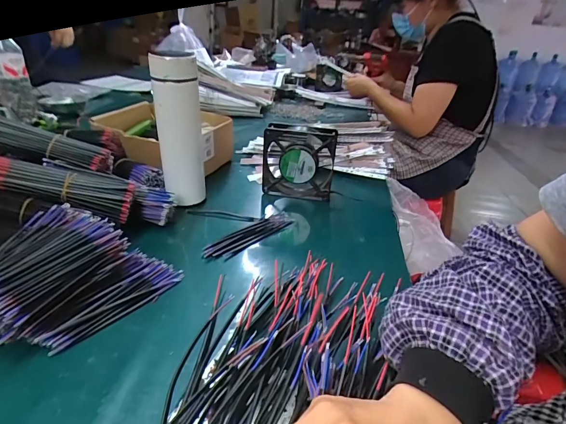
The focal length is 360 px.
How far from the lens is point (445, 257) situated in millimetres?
951

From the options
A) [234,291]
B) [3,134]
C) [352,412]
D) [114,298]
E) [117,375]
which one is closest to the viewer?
[352,412]

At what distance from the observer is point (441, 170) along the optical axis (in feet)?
3.697

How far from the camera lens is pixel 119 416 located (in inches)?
10.96

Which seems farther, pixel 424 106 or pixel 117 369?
pixel 424 106

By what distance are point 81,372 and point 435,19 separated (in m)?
1.178

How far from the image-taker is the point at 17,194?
0.444 m

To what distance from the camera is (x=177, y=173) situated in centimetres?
56.9

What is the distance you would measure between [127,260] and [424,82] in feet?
3.240

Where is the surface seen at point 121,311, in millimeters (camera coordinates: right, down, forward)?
(-169, 103, 373)

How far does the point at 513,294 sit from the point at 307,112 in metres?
0.968

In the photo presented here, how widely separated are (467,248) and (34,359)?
1.361 feet

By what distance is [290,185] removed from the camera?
0.629 meters

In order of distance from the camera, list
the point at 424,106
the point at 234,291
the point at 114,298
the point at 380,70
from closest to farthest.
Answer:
the point at 114,298 → the point at 234,291 → the point at 424,106 → the point at 380,70

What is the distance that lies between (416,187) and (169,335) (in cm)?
97.8

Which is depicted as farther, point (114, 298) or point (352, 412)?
point (114, 298)

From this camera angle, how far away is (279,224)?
0.541 metres

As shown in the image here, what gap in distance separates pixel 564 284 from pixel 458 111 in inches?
35.58

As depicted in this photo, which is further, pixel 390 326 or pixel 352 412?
pixel 390 326

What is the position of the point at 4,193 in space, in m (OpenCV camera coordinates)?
(-0.345, -0.023, 0.441)

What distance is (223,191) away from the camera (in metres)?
0.634

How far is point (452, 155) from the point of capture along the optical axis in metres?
1.125

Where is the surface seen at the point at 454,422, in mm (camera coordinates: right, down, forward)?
(104, 127, 216)
